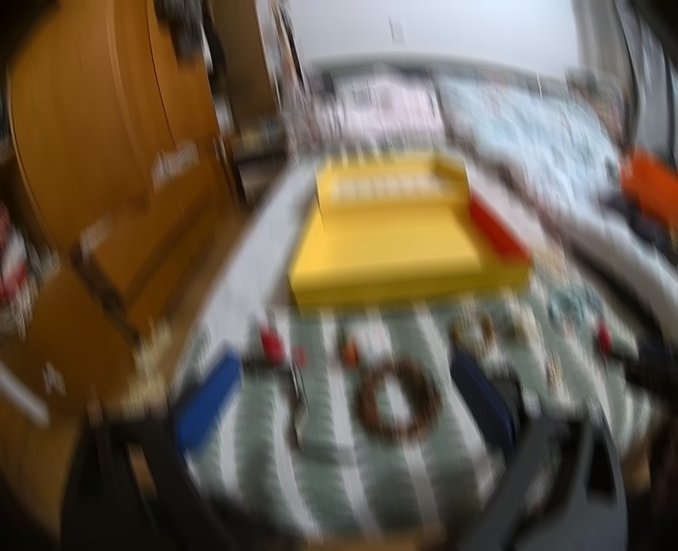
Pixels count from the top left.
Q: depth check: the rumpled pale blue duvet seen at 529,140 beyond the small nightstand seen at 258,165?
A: no
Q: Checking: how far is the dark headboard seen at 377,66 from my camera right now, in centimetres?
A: 134.5cm
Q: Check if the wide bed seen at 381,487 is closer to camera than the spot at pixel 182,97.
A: yes
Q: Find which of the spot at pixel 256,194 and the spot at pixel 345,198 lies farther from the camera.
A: the spot at pixel 256,194
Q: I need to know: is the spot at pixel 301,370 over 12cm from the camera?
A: yes
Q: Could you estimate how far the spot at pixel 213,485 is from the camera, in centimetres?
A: 18.6cm
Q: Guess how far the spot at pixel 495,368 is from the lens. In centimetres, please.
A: 25.1cm
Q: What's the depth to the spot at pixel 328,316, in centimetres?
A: 36.2cm
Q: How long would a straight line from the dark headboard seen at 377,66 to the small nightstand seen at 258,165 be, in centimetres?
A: 108.1cm
